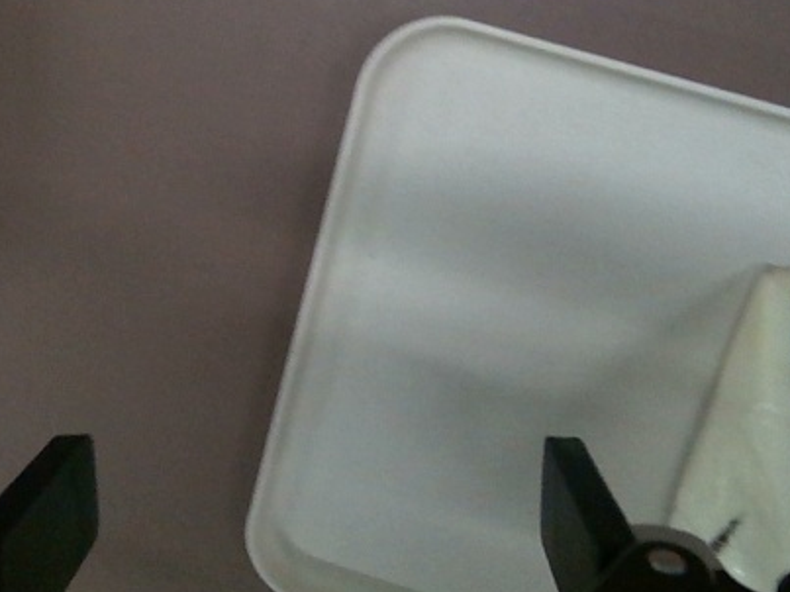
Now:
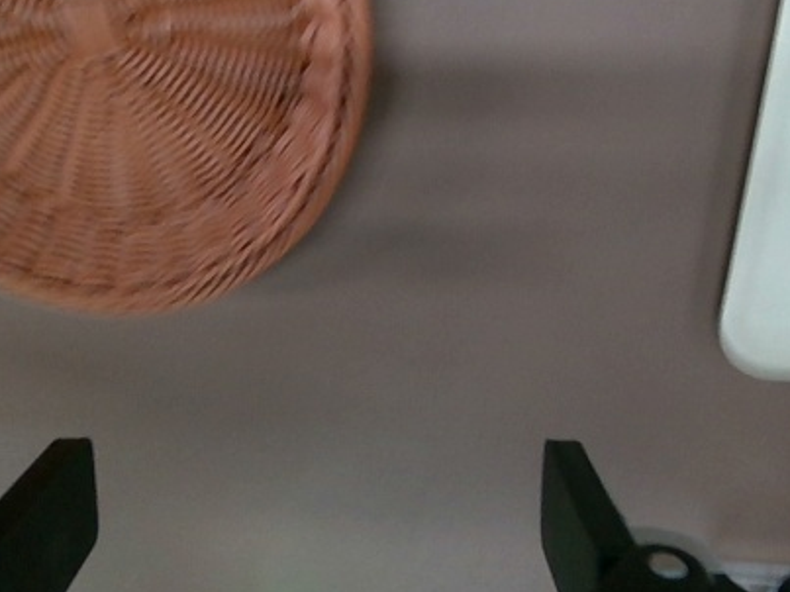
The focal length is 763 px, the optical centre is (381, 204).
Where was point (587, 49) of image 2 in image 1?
[136, 159]
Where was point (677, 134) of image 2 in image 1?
[227, 284]
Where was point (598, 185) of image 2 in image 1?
[137, 321]
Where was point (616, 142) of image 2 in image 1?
[160, 275]
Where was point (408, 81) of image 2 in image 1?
out of view
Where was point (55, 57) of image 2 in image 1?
out of view
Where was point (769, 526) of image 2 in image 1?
out of view
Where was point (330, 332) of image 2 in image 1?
out of view
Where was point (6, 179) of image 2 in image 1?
out of view
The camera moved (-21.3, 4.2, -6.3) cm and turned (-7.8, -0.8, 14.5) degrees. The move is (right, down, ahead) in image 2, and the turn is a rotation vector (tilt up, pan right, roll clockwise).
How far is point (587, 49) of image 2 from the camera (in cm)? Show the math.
Match in image 1: (136, 159)
Lens distortion: small
Without the rotation = (136, 159) rotated by (7.8, 0.8, -14.5) degrees = (128, 117)
Parallax in x = 128 - 587 = -459 px
Pixels from centre = 128 - 381 = -253 px
Depth = (focal length · move right - pixels from centre · move ahead) / parallax = (763 · (-21.3) - (-253) · (-6.3)) / (-459) = (-16251.9 - 1593.9) / (-459) = -17845.8 / (-459) = 38.9 cm
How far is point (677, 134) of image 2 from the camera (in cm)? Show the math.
Match in image 1: (227, 284)
Lens distortion: small
Without the rotation = (227, 284) rotated by (7.8, 0.8, -14.5) degrees = (251, 215)
Parallax in x = 251 - 677 = -426 px
Pixels from centre = 251 - 381 = -130 px
Depth = (focal length · move right - pixels from centre · move ahead) / parallax = (763 · (-21.3) - (-130) · (-6.3)) / (-426) = (-16251.9 - 819) / (-426) = -17070.9 / (-426) = 40.1 cm
